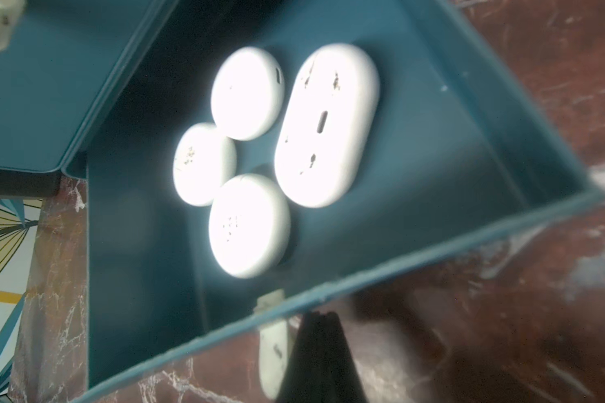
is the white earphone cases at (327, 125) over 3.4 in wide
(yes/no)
no
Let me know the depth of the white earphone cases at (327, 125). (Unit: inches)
approximately 4.2 in
